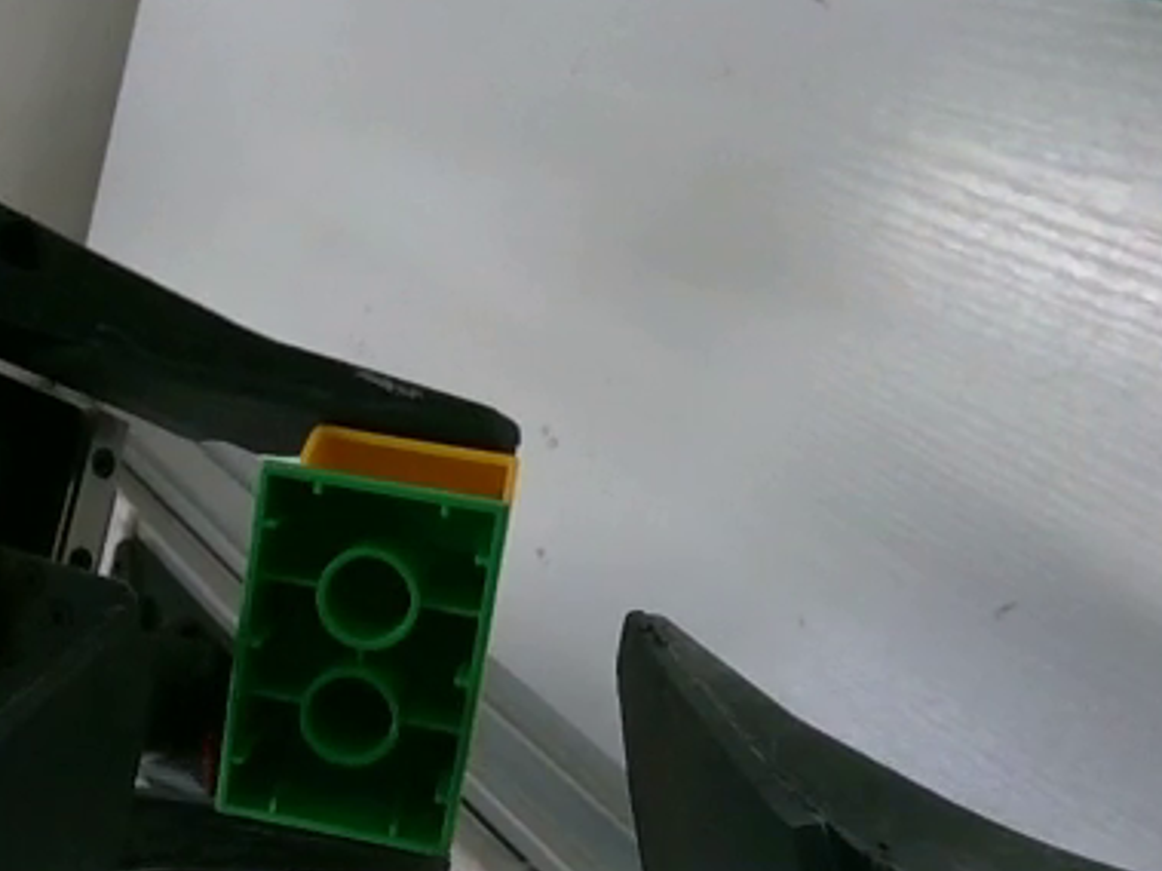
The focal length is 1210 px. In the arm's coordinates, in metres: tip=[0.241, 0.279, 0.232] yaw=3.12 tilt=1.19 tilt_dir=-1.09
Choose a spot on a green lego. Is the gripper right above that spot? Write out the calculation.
Green lego: pixel (369, 599)
Spot straight below the gripper: (429, 638)
Offset right in the picture ≈ -0.007 m
Offset up in the picture ≈ 0.005 m
Picture right, in the arm's axes = (cos(yaw), sin(yaw)) = (cos(3.12), sin(3.12)) = (-1.000, 0.022)
Picture up, in the arm's axes = (-sin(yaw), cos(yaw)) = (-0.022, -1.000)
Move = offset right × picture right + offset up × picture up = -0.007 × (-1.000, 0.022) + 0.005 × (-0.022, -1.000) = (0.007, -0.005) m
Goal = tip + move = (0.241, 0.279) + (0.007, -0.005) = (0.248, 0.274) m
Length of the move = √(0.007² + (-0.005)²) = 0.009 m
Lined up (within 0.02 m)? 0.009 < 0.02, so yes
